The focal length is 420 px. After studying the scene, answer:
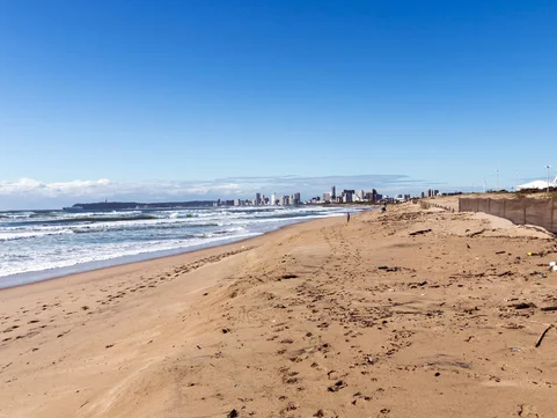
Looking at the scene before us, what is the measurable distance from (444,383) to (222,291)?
582 centimetres

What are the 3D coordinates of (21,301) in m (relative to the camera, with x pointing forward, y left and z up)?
(11.16, 6.70, -2.43)

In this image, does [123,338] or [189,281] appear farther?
[189,281]

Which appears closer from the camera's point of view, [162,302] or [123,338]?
[123,338]

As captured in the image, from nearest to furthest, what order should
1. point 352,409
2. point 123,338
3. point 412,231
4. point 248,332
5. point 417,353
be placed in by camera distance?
1. point 352,409
2. point 417,353
3. point 248,332
4. point 123,338
5. point 412,231

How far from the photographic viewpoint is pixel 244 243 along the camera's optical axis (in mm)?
23255

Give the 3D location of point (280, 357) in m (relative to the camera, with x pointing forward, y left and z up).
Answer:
(4.61, -0.03, -1.64)

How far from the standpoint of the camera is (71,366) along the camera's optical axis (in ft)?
19.4

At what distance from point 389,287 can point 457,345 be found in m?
3.21

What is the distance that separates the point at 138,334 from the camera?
7010mm

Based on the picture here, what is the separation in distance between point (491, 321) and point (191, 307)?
533 cm

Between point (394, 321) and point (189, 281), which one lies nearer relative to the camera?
point (394, 321)

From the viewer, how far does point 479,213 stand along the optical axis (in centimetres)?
2362

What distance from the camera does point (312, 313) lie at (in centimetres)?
627

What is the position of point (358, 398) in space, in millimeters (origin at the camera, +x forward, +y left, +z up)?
(3525, -680, -1616)

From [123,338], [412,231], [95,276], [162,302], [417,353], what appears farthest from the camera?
[412,231]

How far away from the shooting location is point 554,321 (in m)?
5.21

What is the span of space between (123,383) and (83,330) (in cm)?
384

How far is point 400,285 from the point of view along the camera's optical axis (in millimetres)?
7999

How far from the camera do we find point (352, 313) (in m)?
6.15

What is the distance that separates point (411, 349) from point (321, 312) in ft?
6.25

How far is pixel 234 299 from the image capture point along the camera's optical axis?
25.4 feet

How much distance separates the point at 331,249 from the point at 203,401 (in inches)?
414
